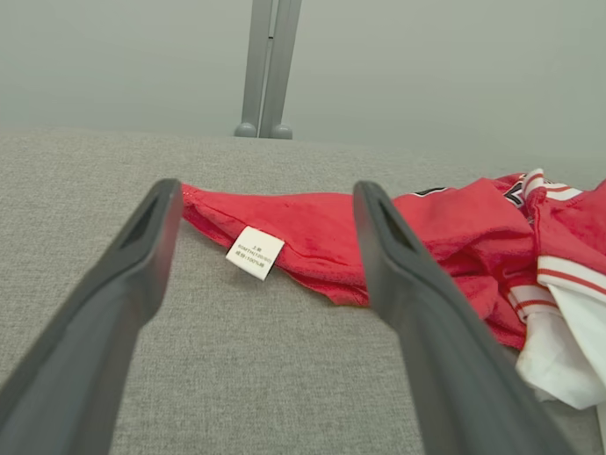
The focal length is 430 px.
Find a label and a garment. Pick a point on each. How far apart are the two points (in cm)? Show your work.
Label: at (255, 251), depth ≈ 25.0 cm
Garment: at (455, 238), depth ≈ 23.9 cm
Offset across the image ≈ 11.3 cm
Depth offset = 25.0 - 23.9 = 1.1 cm
Total distance = sqrt(offset across the image^2 + depth offset^2) = sqrt(11.3^2 + 1.1^2) = 11.4 cm
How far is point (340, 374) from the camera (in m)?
0.21
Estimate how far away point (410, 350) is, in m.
0.07
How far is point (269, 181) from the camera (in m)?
0.36
